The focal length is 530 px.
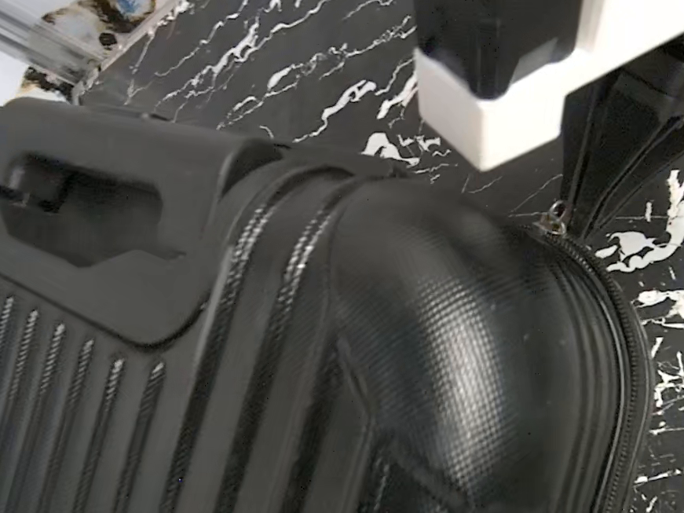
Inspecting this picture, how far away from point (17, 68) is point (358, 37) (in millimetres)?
447

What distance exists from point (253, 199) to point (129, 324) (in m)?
0.06

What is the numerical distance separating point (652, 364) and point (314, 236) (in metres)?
0.22

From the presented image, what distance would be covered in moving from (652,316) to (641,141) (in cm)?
14.6

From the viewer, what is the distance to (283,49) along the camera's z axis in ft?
1.61

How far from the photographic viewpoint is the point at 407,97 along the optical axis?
1.323ft

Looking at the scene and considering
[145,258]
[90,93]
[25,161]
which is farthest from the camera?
[90,93]

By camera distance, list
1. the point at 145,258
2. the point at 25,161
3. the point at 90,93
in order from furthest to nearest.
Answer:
the point at 90,93 → the point at 25,161 → the point at 145,258

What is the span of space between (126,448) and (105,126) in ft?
0.38

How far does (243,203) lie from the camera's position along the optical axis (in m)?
0.17

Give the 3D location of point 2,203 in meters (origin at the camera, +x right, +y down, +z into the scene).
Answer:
(-0.143, -0.019, 0.260)

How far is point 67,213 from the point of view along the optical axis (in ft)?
0.84

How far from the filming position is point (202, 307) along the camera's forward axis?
6.76 inches

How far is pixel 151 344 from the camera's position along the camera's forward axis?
18.2cm

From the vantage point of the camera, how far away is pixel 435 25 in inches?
4.85

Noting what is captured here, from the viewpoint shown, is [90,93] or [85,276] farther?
[90,93]

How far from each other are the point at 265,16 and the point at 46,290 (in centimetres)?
36.5

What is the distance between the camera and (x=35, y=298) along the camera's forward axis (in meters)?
0.23

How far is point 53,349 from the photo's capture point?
21.4cm

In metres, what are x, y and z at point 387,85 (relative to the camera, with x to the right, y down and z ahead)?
(0.038, -0.121, 0.416)

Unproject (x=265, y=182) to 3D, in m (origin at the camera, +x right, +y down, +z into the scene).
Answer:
(-0.022, -0.021, 0.177)
